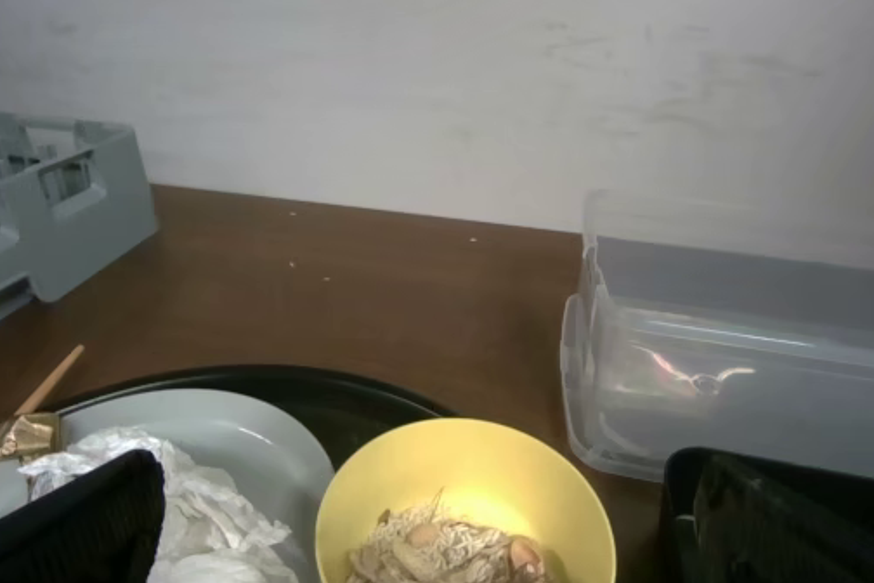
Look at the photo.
<question>Is the yellow bowl located at (514,488) to the left of the robot's fingers?</question>
<answer>no</answer>
<question>Could you check if the yellow bowl located at (514,488) is to the left or right of the pale plate located at (236,434) in this image?</question>
<answer>right</answer>
<question>Does a 5 cm forward stroke of the gripper leave the fingertips short of the yellow bowl located at (514,488)?</question>
<answer>yes</answer>
